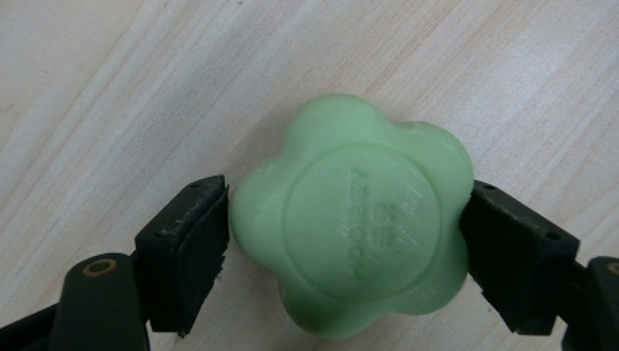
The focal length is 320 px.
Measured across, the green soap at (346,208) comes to 54 mm.
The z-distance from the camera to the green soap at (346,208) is 70 mm.
